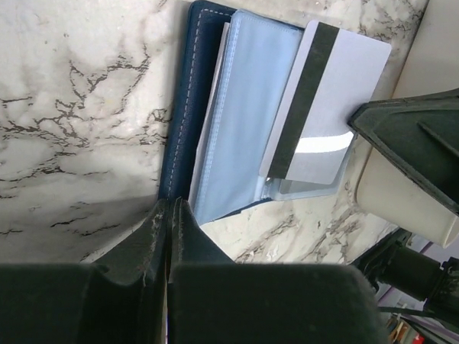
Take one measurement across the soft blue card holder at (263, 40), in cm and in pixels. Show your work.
Actual size ≈ 9.6 cm
Edges: (230, 211), (267, 19)
Size in pixels = √((267 − 230)² + (211 − 19)²) = 196 px
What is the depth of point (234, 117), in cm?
15.1
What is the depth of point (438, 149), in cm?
18.7
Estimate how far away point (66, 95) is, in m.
0.108
